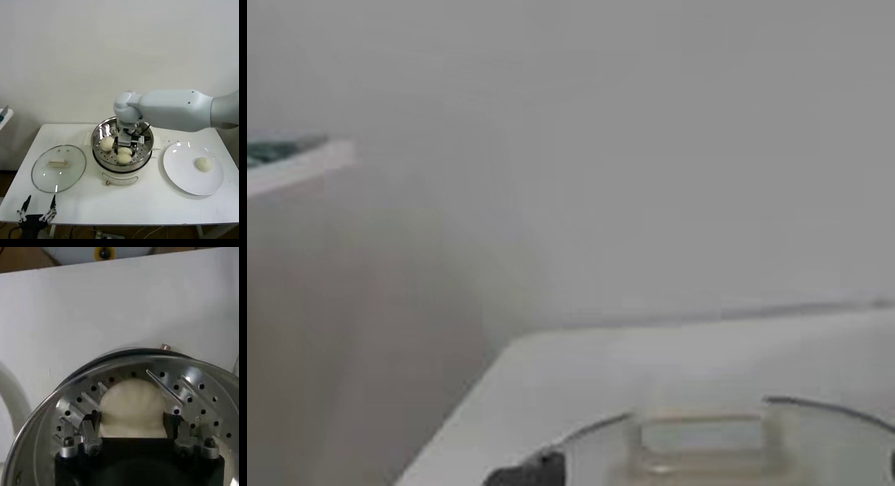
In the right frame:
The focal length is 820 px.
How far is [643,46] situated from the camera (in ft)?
2.444

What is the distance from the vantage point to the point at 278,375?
929 millimetres

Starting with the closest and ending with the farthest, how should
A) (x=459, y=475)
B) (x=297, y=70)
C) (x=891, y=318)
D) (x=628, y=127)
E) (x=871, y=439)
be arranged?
(x=871, y=439)
(x=459, y=475)
(x=891, y=318)
(x=628, y=127)
(x=297, y=70)

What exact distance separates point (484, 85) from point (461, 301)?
8.59 inches

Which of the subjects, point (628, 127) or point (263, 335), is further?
point (263, 335)

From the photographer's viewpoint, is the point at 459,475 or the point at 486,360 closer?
the point at 459,475

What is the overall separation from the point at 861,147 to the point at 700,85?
15.7 centimetres

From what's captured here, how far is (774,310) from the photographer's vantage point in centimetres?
77.1

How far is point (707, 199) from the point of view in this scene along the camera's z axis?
0.763 m

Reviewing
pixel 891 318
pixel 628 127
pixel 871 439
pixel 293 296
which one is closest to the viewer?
pixel 871 439

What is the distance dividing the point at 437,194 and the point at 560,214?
0.414 ft

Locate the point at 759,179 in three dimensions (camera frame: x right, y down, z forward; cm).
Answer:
(17.7, -5.9, 74.6)

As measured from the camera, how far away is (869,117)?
0.706 m

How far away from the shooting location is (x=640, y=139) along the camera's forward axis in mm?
767

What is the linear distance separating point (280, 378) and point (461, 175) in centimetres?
31.6

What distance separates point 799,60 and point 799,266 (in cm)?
19.0

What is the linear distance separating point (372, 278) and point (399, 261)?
0.037 meters

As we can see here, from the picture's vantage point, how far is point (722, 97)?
2.418 ft

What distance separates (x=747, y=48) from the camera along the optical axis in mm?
720

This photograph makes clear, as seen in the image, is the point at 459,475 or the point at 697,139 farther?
the point at 697,139

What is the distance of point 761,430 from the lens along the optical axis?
475 mm

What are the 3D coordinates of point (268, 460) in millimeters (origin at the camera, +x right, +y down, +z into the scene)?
(-334, 244, 959)

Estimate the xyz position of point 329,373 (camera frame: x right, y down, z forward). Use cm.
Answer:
(-25.3, 14.1, 91.3)
